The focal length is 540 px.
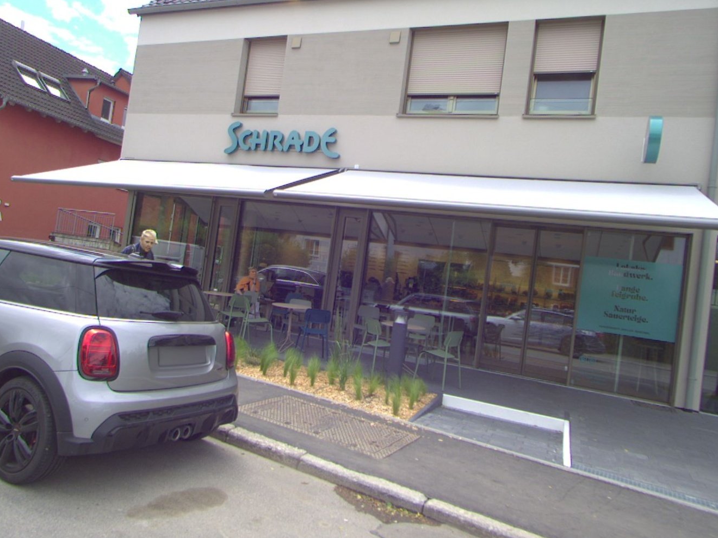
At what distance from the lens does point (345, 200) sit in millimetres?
7624

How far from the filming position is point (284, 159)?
11.4 meters

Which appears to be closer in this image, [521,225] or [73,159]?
[521,225]

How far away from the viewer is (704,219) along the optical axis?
6061mm

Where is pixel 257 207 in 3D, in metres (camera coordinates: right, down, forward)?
(-3.09, -1.78, 16.08)

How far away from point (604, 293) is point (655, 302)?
0.76m

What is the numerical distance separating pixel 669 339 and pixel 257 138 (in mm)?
8540

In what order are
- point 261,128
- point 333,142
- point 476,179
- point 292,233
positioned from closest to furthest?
1. point 476,179
2. point 333,142
3. point 261,128
4. point 292,233

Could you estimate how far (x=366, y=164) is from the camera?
10665mm

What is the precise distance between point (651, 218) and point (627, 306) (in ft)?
10.7

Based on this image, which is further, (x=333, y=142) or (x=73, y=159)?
(x=73, y=159)

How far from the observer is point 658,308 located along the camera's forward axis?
8968 mm

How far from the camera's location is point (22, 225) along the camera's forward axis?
2020 cm

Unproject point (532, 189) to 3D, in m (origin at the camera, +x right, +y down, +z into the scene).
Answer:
(2.76, -1.22, 8.70)

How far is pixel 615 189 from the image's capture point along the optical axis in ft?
27.9

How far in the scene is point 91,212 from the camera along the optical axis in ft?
63.7

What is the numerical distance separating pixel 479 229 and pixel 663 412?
514cm

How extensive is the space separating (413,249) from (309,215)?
4.87 metres

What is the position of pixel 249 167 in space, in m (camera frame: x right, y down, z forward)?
(-2.35, -2.11, 11.40)

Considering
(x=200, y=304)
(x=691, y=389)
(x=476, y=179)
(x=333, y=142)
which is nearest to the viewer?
(x=200, y=304)

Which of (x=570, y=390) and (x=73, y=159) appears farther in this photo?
(x=73, y=159)

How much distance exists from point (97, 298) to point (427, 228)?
1003 centimetres

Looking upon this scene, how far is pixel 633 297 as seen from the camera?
910 cm
